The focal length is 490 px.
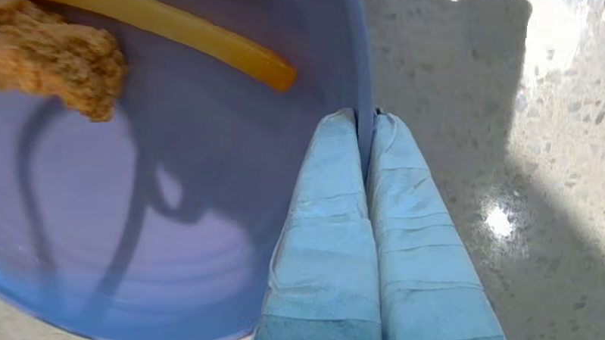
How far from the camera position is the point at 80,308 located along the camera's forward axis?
0.207 metres

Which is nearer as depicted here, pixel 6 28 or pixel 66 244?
pixel 6 28

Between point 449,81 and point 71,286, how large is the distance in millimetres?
172

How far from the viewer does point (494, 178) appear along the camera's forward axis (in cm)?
15.6

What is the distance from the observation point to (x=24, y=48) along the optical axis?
0.135m

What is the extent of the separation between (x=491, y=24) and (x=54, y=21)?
0.419 feet

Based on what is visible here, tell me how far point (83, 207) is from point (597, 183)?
0.185 m

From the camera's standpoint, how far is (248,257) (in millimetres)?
187

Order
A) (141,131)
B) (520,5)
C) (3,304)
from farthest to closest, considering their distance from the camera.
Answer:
(3,304) → (141,131) → (520,5)

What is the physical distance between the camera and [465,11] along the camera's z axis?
13.3 centimetres

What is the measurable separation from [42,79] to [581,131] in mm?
157

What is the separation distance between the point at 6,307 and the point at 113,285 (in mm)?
67

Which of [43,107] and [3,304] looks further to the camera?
[3,304]

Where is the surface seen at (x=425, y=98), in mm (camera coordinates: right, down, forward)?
(37, -22, 147)

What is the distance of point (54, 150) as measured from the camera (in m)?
0.185

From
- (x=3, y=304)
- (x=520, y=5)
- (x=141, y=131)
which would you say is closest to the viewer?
(x=520, y=5)

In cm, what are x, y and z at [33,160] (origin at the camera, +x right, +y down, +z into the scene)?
(-10.3, -0.4, 18.9)

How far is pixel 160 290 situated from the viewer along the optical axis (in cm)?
20.2

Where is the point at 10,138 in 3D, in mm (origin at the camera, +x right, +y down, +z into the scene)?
(-111, -12, 186)

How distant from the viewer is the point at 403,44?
14.0 centimetres

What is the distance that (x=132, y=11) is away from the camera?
0.144 meters

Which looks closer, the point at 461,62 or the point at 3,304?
the point at 461,62

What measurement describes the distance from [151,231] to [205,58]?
77 millimetres
